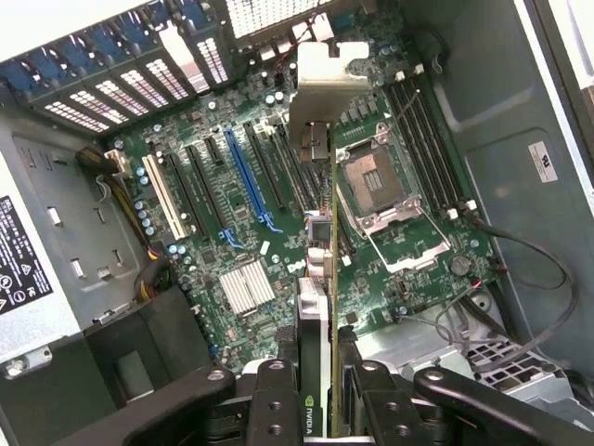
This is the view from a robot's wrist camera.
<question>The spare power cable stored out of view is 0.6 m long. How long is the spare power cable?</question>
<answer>The spare power cable is 0.6 m long.</answer>
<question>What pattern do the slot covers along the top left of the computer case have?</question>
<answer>Rows of small holes</answer>
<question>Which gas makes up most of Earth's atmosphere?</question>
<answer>Nitrogen</answer>
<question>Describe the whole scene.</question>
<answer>A black gripper holds an NVIDIA graphics card edge-on above an open computer case. Inside the case is a green motherboard with expansion slots, a CPU socket, memory slots and a silver heatsink. Cables run along both sides of the case.</answer>
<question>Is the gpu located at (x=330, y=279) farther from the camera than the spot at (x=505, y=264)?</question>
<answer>No</answer>
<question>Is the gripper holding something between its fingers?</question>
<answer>Yes, the gripper is holding a computer card.</answer>
